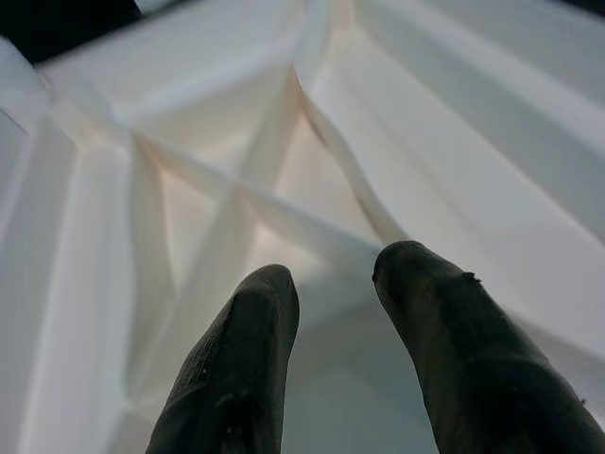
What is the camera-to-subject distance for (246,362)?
0.062 m

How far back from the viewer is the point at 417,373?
7.7cm

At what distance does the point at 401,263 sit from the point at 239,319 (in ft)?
0.135

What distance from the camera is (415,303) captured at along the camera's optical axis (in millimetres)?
78

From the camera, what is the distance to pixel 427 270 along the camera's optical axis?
81 mm

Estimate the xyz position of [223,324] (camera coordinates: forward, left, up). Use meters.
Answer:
(0.070, 0.015, -0.018)

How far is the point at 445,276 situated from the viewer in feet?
0.251

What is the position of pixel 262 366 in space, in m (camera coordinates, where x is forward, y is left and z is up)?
(0.062, 0.007, -0.023)

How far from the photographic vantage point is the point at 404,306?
8.3 centimetres

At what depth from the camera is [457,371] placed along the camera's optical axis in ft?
0.203

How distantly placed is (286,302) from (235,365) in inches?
0.86

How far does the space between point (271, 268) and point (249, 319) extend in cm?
3.1

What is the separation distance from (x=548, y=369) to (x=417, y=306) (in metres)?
0.025

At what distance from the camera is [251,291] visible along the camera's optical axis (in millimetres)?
77

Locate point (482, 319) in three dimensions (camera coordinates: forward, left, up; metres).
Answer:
(0.063, -0.029, -0.015)

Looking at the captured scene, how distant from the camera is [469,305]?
0.219 ft

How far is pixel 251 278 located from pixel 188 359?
0.083ft
